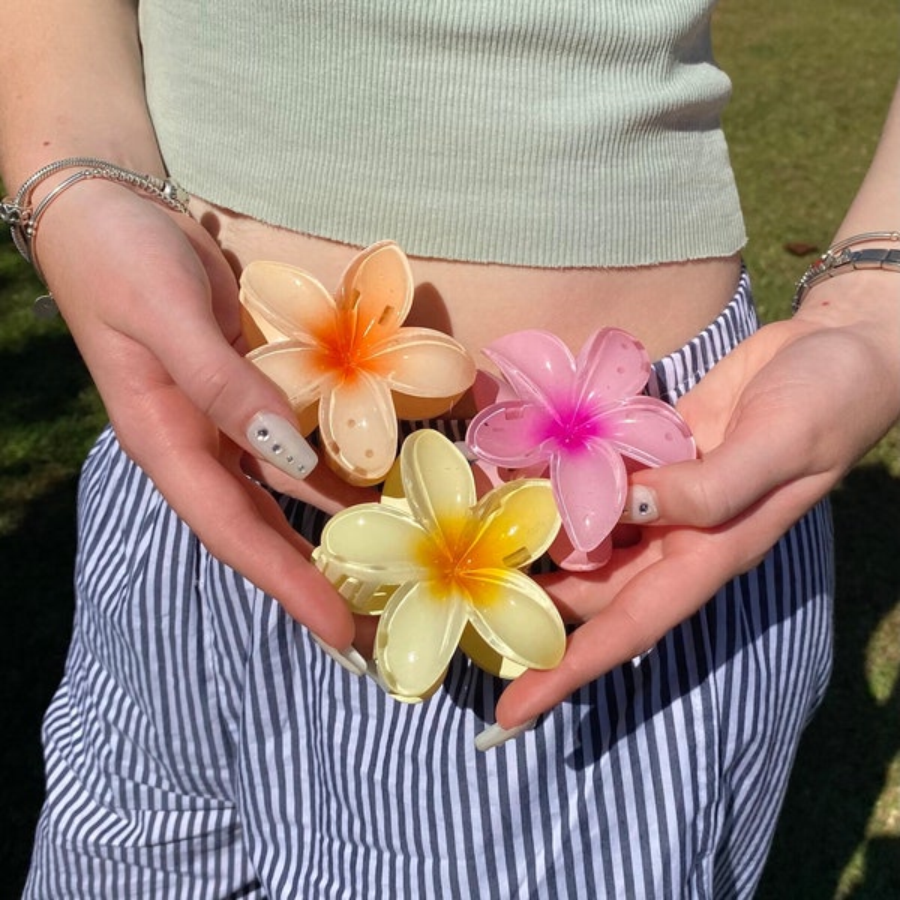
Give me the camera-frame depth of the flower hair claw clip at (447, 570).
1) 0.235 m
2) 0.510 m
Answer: 2
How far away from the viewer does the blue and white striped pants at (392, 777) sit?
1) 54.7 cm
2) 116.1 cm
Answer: 1
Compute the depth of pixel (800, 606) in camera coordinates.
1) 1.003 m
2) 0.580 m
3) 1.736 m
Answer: 2
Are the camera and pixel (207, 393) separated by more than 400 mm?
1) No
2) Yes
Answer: 2
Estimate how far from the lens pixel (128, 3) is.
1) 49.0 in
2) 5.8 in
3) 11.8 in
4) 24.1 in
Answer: 4
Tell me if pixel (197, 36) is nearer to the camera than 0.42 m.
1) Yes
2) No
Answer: 2
